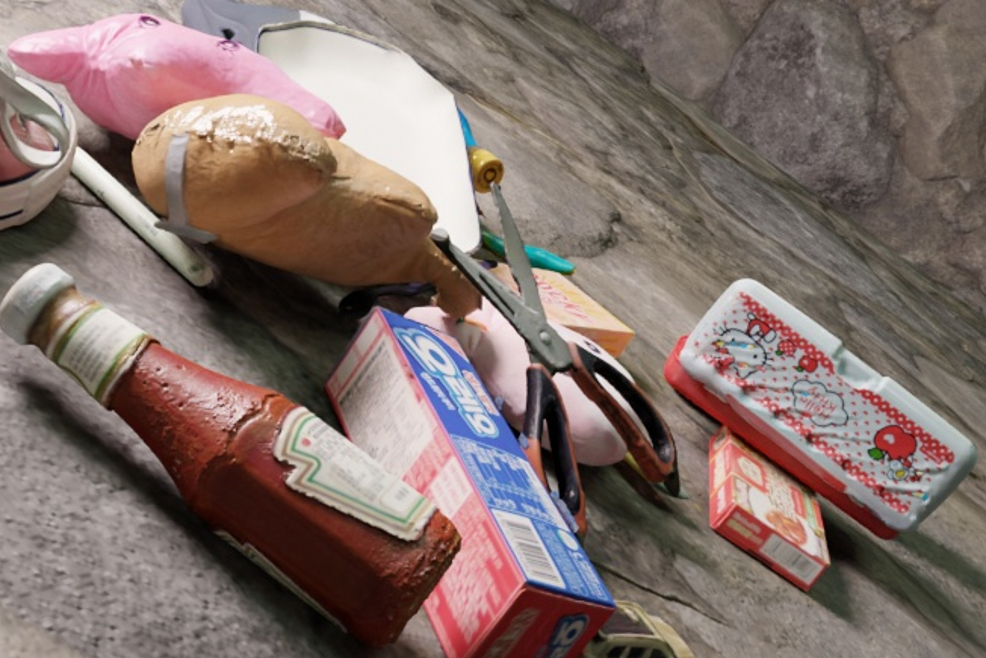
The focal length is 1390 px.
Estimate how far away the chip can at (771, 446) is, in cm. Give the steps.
Edges: (668, 356), (957, 484)
Physical size across the line of sight ≈ 24.6 cm
Size in the image = sqrt((957 - 668)^2 + (484 - 356)^2) = 316 px
Distance from the camera = focal length * physical size / size in the image = 1390 * 24.6 / 316 = 108.2 cm
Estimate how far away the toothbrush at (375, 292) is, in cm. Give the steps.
Edges: (337, 304), (482, 268)
Physical size across the line of sight ≈ 9.5 cm
Size in the image = sqrt((482 - 337)^2 + (304 - 268)^2) = 149 px
Distance from the camera = focal length * physical size / size in the image = 1390 * 9.5 / 149 = 88.6 cm
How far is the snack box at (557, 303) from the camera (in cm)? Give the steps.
Edges: (502, 262), (620, 355)
Physical size across the line of sight ≈ 10.8 cm
Size in the image = sqrt((620 - 502)^2 + (355 - 262)^2) = 150 px
Distance from the camera = focal length * physical size / size in the image = 1390 * 10.8 / 150 = 100.1 cm
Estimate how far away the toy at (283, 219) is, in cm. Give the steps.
Edges: (140, 133), (479, 303)
Physical size across the line of sight ≈ 21.0 cm
Size in the image = sqrt((479 - 140)^2 + (303 - 133)^2) = 379 px
Distance from the camera = focal length * physical size / size in the image = 1390 * 21.0 / 379 = 77.0 cm
